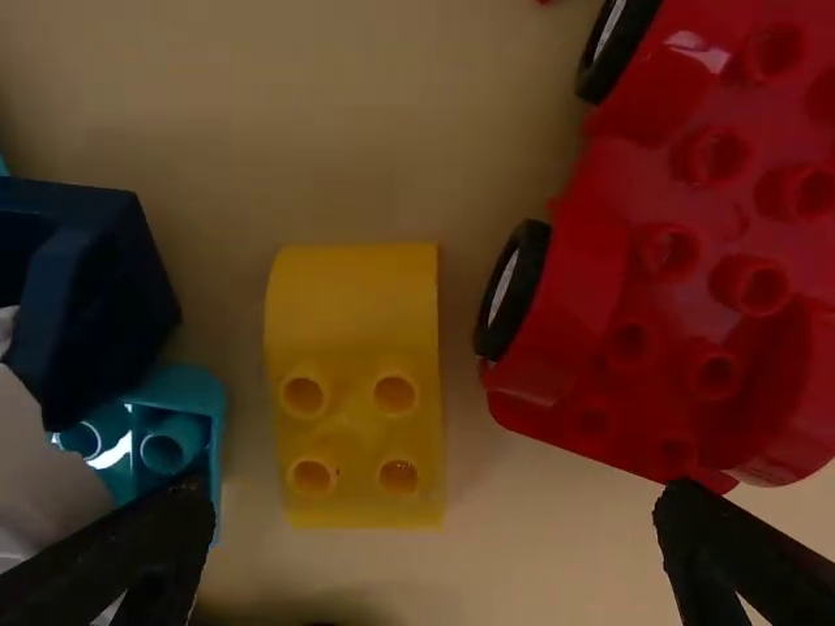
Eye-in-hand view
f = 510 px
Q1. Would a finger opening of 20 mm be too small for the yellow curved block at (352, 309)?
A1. Yes

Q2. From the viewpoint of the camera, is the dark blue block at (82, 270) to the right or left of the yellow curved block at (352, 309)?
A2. Left

